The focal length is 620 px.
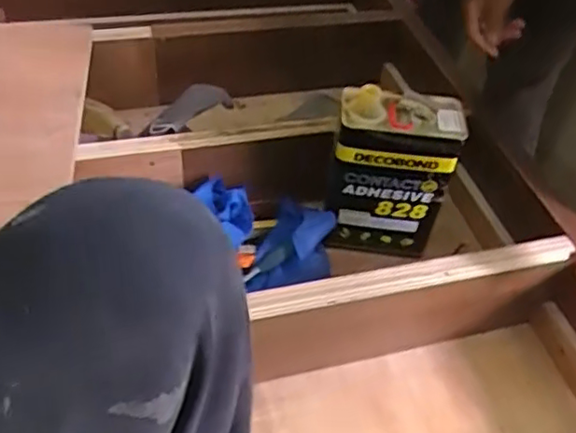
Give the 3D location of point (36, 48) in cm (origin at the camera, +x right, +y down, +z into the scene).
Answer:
(-36.0, -24.2, 89.2)

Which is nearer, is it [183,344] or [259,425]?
[183,344]

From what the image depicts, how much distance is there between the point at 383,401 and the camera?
30.60 inches

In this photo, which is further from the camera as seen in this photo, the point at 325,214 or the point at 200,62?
the point at 200,62

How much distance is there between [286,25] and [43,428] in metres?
0.849

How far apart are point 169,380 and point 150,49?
2.726 ft

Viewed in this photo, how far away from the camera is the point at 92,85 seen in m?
1.018

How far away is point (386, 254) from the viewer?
3.064 feet

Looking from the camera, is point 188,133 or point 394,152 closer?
point 394,152

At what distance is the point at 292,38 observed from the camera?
104.9 centimetres

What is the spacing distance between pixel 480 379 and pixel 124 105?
0.733 m

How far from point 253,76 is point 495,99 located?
0.468 metres

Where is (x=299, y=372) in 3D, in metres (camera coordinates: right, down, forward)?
(0.015, 0.203, 0.809)

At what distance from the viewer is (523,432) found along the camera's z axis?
74.8 centimetres

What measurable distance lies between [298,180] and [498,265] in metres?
0.362

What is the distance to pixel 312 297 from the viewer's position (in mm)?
709

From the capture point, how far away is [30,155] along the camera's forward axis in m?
0.839

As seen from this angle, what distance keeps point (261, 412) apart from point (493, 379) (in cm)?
29.8

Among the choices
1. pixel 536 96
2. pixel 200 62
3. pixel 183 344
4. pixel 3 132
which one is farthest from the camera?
pixel 200 62

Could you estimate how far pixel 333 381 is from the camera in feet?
2.627

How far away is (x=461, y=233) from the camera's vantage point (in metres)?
0.989

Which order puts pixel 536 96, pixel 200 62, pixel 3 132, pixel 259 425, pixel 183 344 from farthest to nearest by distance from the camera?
pixel 200 62
pixel 536 96
pixel 3 132
pixel 259 425
pixel 183 344

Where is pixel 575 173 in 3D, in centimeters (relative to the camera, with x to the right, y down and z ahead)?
(61.2, -9.2, 131.5)
